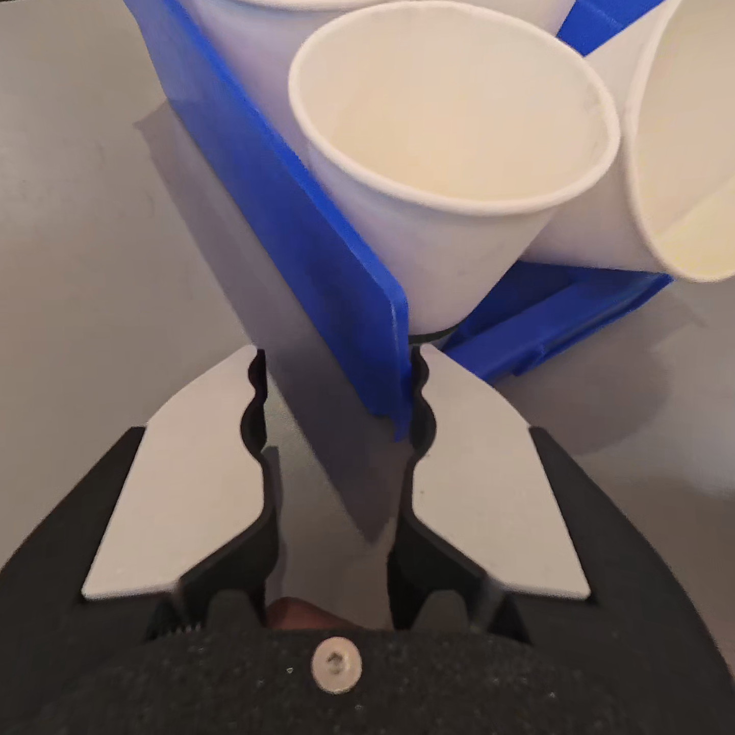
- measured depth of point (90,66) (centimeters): 28.0
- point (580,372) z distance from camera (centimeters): 21.4
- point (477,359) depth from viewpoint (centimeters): 15.0
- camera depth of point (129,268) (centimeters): 20.8
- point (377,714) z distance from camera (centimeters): 4.4
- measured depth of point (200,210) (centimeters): 23.2
